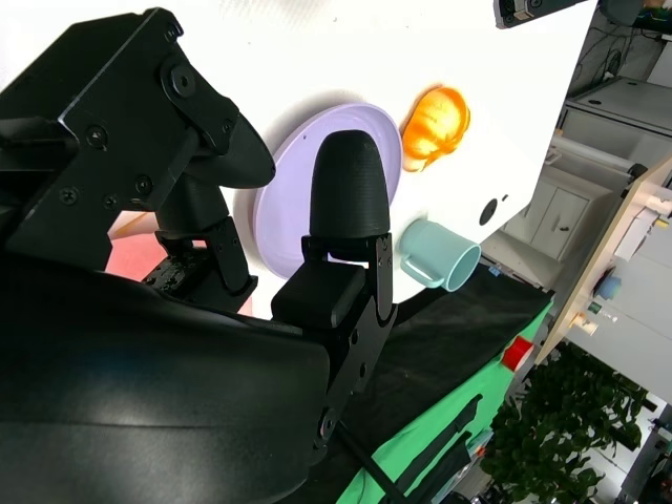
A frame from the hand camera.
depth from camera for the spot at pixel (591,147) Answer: 198.5 centimetres
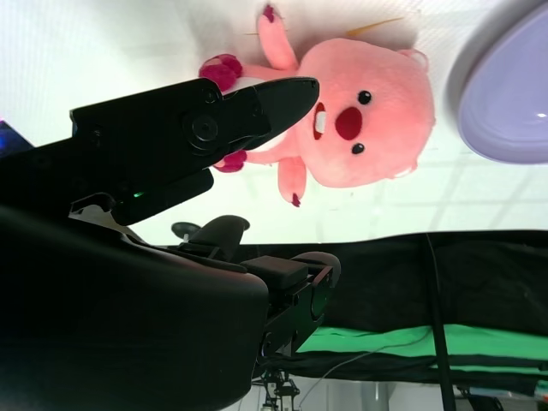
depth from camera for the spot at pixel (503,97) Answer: 30.1 centimetres
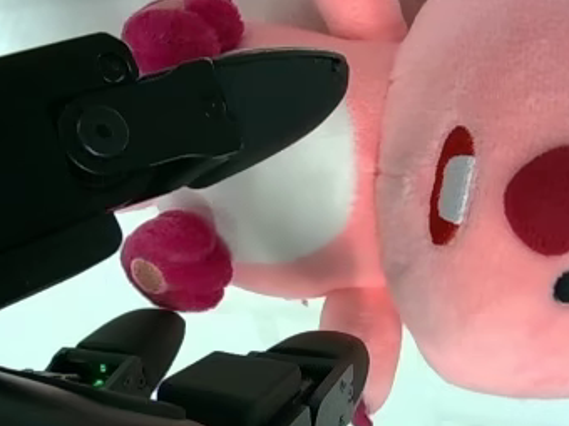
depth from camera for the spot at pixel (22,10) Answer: 23.8 centimetres
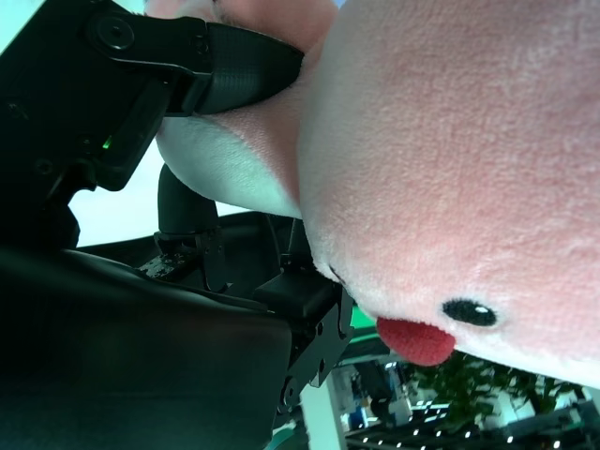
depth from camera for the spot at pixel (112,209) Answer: 38.7 centimetres
